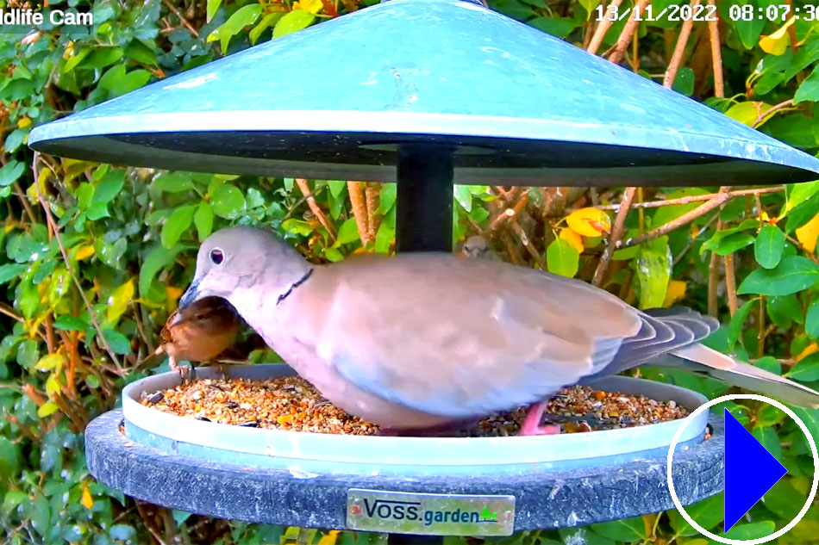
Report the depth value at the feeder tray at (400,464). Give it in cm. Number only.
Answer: 62.4
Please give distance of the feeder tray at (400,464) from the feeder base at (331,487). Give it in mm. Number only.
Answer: 36
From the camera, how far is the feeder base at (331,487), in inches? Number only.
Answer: 23.9
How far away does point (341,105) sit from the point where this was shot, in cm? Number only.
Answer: 56.5
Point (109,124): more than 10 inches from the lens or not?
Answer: yes
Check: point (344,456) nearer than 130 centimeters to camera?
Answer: yes
